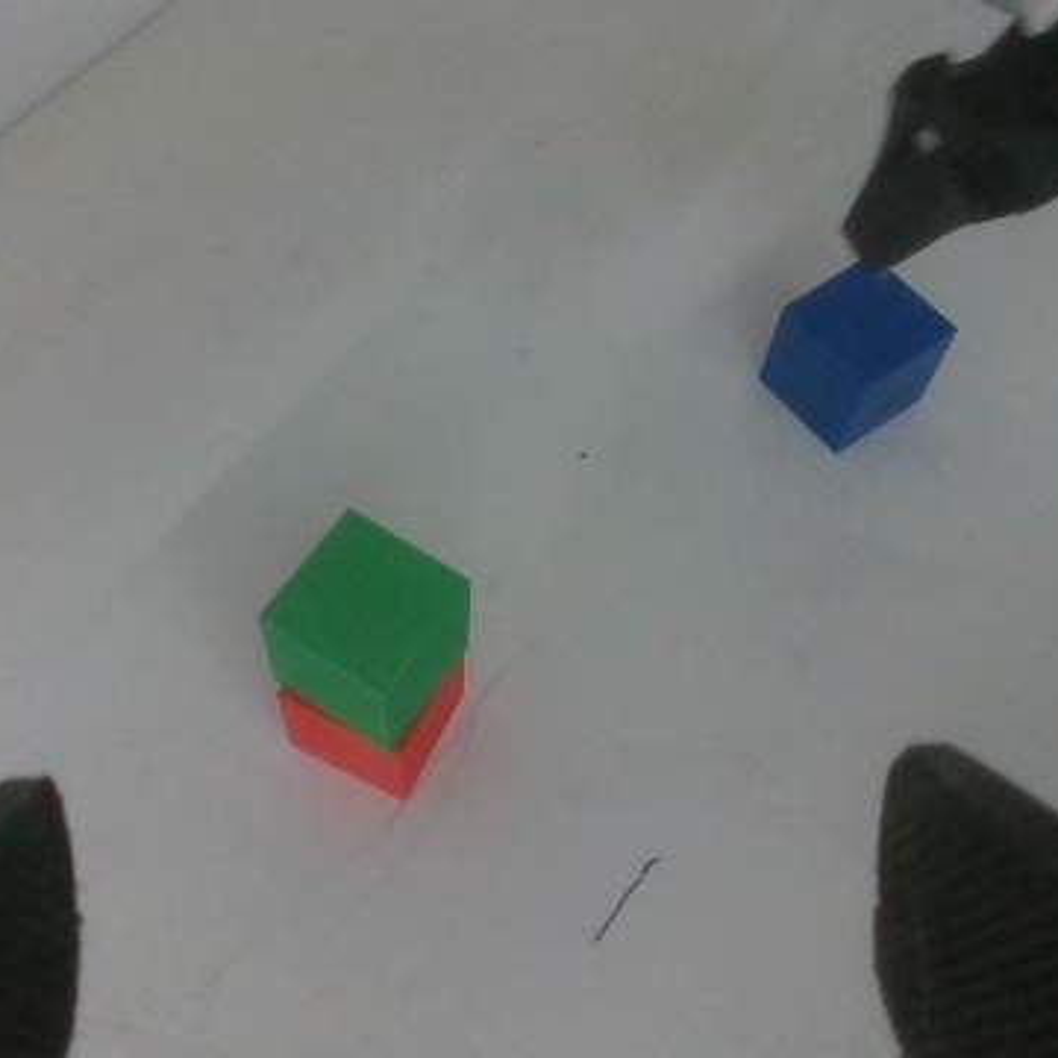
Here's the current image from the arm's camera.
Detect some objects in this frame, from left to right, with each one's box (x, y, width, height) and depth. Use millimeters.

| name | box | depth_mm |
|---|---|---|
| green cube | [259, 511, 211, 235] | 415 |
| red cube | [279, 658, 185, 141] | 479 |
| blue cube | [761, 264, 194, 189] | 550 |

